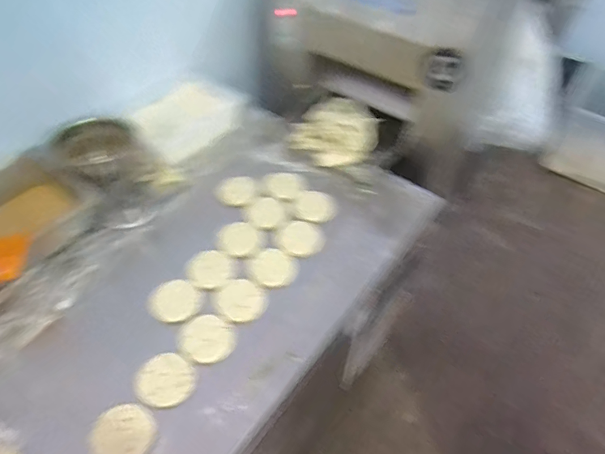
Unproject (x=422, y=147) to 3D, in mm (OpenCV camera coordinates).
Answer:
(333, -220, 1244)

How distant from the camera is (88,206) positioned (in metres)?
0.939

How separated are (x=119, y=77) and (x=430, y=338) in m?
1.679

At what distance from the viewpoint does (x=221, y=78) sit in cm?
128.3

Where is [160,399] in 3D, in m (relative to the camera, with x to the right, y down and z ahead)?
(-0.242, 0.293, 0.758)

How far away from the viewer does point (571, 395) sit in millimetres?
1799

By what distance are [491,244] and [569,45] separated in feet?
3.229

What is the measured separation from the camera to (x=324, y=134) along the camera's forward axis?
46.89 inches

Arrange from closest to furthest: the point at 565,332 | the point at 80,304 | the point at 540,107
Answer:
the point at 80,304, the point at 540,107, the point at 565,332

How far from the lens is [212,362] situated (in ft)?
2.692

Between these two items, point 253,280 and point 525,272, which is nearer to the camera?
point 253,280

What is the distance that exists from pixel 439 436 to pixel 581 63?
1799 millimetres

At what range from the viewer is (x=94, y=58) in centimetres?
82.6

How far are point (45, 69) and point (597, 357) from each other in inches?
81.58

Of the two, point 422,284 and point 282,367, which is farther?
point 422,284

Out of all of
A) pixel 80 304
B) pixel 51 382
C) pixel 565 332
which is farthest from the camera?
pixel 565 332

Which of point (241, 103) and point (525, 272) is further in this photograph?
point (525, 272)

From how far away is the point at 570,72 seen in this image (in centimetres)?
217.0

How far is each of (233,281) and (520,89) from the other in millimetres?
1024

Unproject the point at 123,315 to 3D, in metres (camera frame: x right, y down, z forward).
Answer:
(-0.352, 0.174, 0.871)

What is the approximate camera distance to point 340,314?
0.894 metres

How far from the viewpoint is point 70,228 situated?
0.931 metres

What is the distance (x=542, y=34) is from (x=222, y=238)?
3.386ft
